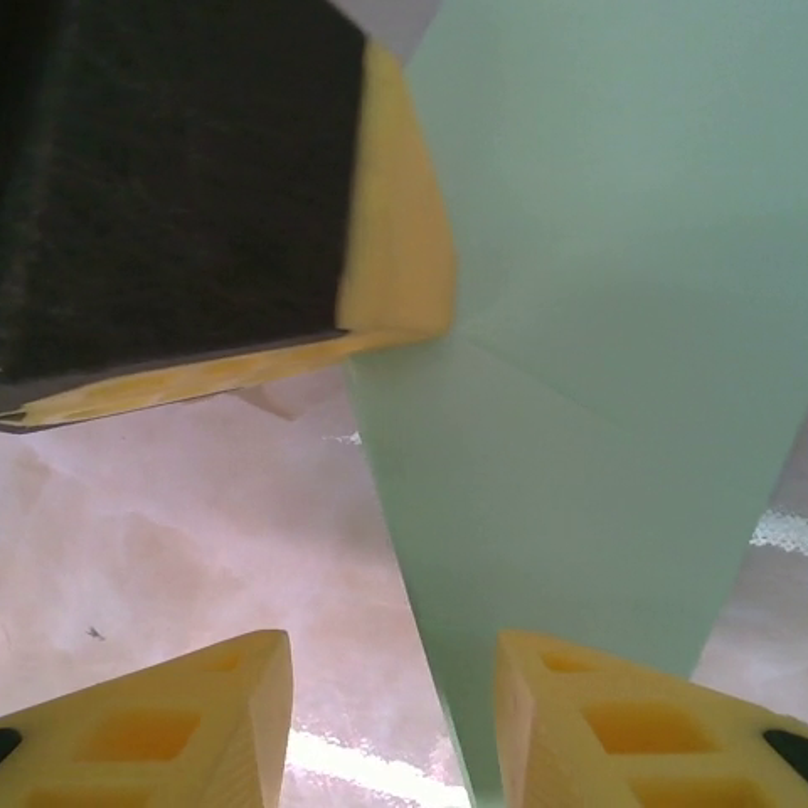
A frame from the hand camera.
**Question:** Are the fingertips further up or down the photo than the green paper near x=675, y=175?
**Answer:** down

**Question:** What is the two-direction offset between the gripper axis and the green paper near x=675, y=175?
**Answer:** right 5.8 cm, up 5.7 cm

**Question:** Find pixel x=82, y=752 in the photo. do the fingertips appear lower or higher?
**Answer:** higher

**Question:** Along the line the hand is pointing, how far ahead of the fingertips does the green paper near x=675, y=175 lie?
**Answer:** about 7.3 cm

